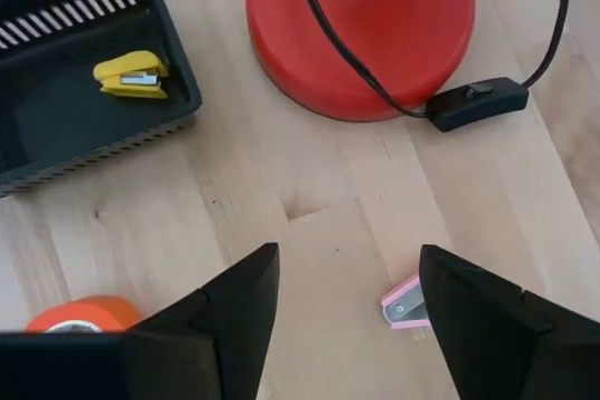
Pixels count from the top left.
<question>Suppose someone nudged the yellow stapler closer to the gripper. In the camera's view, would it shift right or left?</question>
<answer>Right.</answer>
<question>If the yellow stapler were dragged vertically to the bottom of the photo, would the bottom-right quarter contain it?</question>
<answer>No.</answer>
